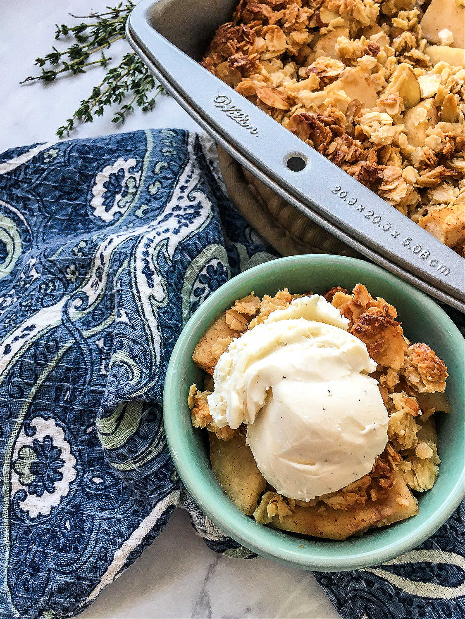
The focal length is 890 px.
Question: Edge to edge, how wide is the vanilla ice cream scoop at (302, 398) (meters)?
Answer: 0.062 meters

Question: So how long's the wilton logo text at (234, 113) (meters)?
Answer: 0.022 meters

Question: Can you tell me which is farther away, the wilton logo text at (234, 113) or the vanilla ice cream scoop at (302, 398)?
Answer: the wilton logo text

